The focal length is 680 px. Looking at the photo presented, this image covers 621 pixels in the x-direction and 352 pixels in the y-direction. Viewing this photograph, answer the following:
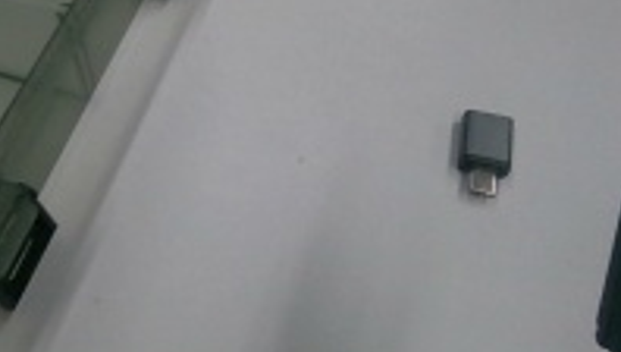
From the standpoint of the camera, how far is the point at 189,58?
0.225 meters

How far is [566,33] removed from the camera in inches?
9.67

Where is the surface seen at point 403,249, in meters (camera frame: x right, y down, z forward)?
(0.026, 0.021, 0.202)

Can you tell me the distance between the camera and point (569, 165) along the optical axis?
221 mm

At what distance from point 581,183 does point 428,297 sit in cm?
6.2

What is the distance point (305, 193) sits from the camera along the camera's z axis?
0.207m

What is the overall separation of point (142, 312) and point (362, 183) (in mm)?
75

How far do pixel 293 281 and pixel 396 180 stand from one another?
0.045 metres

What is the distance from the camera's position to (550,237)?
0.209m

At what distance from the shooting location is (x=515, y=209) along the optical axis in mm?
212

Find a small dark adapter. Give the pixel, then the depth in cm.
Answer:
(484,146), 21.0 cm

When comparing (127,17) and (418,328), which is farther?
(127,17)

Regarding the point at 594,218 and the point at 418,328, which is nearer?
the point at 418,328

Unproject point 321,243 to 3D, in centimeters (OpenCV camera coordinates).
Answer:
(0.2, 1.9, 20.0)

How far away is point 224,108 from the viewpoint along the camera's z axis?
0.217m

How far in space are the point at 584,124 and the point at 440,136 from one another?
0.152ft

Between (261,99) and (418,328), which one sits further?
(261,99)

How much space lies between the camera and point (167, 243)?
0.637ft
